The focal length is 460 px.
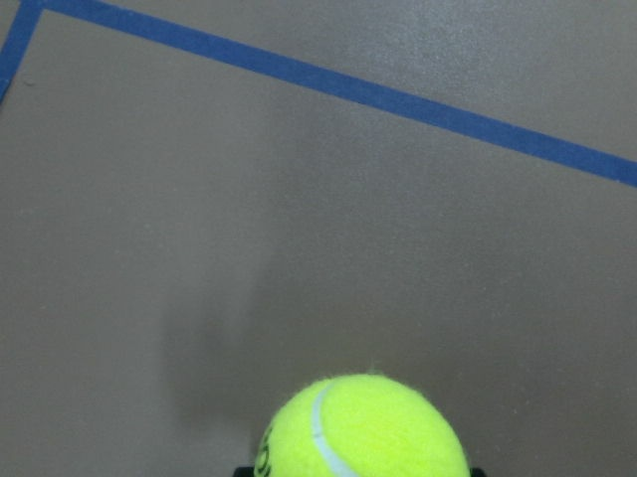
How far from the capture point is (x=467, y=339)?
185mm

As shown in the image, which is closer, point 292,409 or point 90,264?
point 292,409

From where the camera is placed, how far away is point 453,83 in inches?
7.68

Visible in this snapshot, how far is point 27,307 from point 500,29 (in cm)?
22.9

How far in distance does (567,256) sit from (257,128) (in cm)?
13.9

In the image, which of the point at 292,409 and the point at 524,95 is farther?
the point at 524,95

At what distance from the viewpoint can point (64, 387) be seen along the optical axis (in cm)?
18.1

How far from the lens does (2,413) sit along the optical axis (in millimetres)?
180

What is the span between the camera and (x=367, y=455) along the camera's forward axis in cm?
12.2

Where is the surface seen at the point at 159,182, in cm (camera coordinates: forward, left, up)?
(19.0, 6.6, 2.3)

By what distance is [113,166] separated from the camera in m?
0.191

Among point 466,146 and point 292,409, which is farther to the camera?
point 466,146

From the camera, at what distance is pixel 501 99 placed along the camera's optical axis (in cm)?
19.5

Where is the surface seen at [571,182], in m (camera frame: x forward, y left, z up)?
(0.191, -0.105, 0.023)

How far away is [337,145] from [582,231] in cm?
10.7

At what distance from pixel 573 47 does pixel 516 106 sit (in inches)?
1.48

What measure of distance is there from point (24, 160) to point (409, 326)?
0.173m

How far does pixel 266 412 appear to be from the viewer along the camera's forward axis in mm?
181

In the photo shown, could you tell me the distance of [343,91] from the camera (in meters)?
0.194

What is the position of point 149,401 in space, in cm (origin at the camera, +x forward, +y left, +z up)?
(18.1, 6.7, -6.5)

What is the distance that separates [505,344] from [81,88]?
20.5 cm
